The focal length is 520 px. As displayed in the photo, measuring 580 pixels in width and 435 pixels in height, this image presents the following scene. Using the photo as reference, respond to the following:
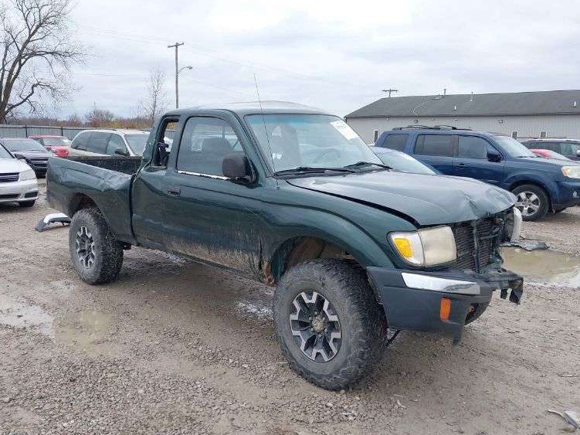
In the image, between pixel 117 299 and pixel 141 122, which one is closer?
pixel 117 299

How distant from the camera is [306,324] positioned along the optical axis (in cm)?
371

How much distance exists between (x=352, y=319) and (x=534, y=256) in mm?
5404

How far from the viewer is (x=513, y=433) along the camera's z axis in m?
3.12

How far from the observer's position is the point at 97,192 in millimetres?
5522

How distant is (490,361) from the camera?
4061 millimetres

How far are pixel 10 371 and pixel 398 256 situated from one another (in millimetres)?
2948

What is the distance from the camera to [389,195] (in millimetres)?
3493

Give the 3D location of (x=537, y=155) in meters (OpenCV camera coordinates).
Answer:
(5.36, -1.34, 11.28)

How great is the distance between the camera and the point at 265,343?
439 cm

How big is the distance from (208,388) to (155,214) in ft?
6.22

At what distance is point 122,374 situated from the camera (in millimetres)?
3775

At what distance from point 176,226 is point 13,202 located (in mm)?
7942

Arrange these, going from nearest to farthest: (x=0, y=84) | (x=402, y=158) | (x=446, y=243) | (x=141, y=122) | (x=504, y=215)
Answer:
(x=446, y=243) → (x=504, y=215) → (x=402, y=158) → (x=0, y=84) → (x=141, y=122)

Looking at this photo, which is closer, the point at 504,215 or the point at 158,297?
the point at 504,215

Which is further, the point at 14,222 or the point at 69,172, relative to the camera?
the point at 14,222

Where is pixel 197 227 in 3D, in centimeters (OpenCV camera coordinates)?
(-80, 9, 446)

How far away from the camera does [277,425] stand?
3168 mm

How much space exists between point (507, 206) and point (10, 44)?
4252 cm

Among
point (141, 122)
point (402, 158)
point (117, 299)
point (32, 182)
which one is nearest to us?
point (117, 299)

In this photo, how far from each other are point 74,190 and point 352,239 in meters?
3.90

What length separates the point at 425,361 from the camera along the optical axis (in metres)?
4.07

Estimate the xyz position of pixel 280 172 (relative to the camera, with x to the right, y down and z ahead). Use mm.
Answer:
(-73, -349, 4031)
